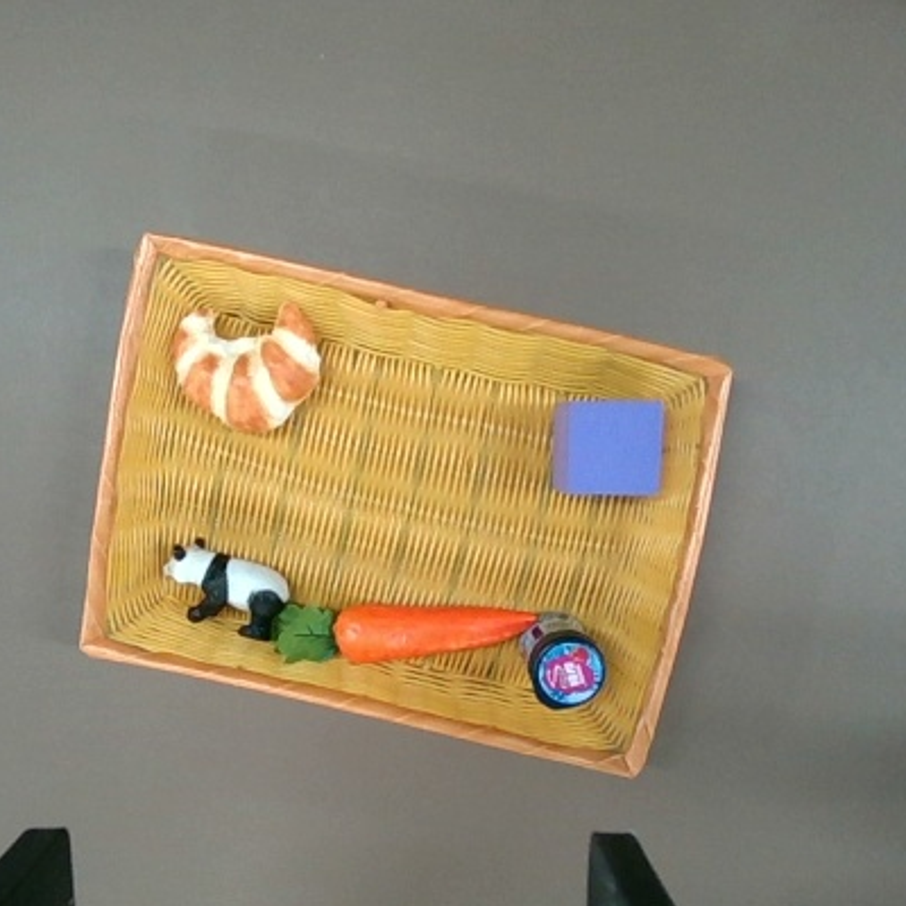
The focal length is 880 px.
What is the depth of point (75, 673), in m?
0.669
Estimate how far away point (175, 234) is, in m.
0.633
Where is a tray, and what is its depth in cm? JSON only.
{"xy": [402, 492], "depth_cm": 64.3}
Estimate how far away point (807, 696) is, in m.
0.654
